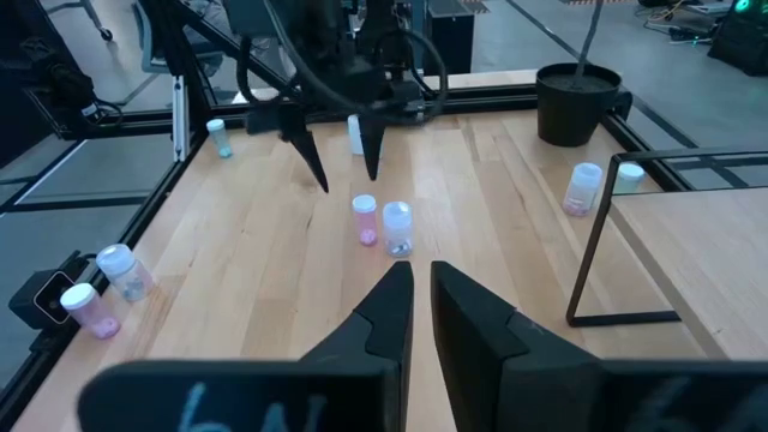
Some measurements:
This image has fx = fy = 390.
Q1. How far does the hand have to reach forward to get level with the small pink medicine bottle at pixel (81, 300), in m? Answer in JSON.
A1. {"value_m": 0.217}

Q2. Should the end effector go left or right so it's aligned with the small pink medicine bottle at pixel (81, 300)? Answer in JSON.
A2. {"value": "left"}

